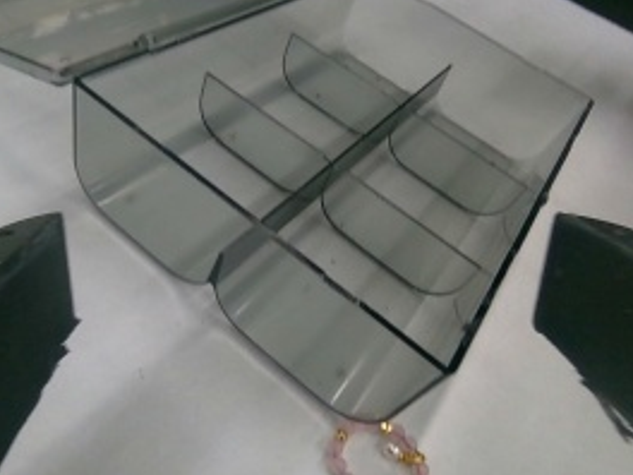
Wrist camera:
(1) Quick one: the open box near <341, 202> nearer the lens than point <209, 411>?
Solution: No
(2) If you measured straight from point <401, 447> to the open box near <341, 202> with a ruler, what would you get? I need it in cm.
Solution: About 9.2 centimetres.
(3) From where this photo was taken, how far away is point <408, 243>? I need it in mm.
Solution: I'd estimate 208 millimetres.
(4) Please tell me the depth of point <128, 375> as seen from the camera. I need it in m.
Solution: Looks like 0.135 metres.
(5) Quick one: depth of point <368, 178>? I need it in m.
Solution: 0.225 metres.
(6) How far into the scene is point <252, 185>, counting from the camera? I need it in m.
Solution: Somewhere near 0.198 metres.
